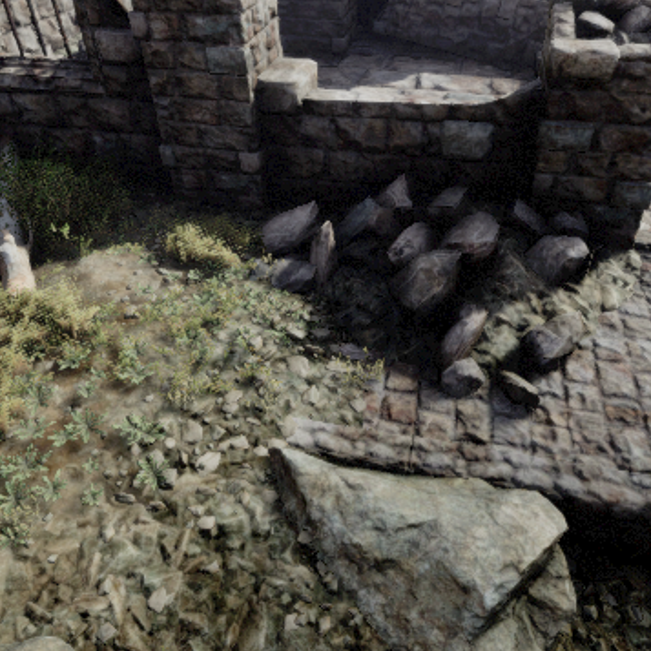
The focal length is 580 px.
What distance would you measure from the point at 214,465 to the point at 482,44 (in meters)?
9.42

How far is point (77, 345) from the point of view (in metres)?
5.41

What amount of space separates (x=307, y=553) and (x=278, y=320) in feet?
7.82

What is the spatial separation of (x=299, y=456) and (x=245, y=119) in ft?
13.9

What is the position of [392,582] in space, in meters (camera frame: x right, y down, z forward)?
(0.47, 1.71, 4.23)

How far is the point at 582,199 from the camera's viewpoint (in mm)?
6665

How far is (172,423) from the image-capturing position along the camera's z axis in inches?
203

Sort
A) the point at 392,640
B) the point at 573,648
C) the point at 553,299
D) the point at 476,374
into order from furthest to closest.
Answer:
the point at 553,299
the point at 476,374
the point at 573,648
the point at 392,640

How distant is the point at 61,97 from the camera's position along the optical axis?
767cm

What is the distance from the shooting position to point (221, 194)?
25.5 feet

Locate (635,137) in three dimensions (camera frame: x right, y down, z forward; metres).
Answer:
(3.37, -2.05, 6.02)

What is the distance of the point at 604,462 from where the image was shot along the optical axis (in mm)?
4986

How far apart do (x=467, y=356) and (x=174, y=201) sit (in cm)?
457

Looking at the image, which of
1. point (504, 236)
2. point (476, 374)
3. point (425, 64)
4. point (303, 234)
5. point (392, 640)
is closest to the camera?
point (392, 640)

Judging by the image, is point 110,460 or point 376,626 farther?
point 110,460

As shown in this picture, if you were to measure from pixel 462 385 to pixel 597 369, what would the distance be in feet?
4.59

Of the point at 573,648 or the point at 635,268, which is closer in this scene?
the point at 573,648

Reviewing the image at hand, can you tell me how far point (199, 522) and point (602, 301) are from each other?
15.3 ft

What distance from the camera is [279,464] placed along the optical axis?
4.90 metres

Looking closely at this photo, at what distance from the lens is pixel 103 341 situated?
5704mm

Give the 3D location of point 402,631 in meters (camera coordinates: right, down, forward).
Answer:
(0.51, 1.98, 4.12)

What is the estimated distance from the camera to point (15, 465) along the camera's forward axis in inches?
186

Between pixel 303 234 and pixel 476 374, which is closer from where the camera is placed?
pixel 476 374
